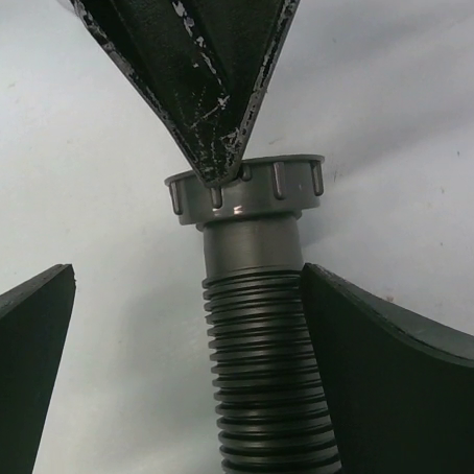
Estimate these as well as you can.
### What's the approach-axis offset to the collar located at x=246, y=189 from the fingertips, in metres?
Approximately 0.024 metres.

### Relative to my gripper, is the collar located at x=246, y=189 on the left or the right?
Right.

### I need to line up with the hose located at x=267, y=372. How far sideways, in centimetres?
2.8 centimetres to the right.

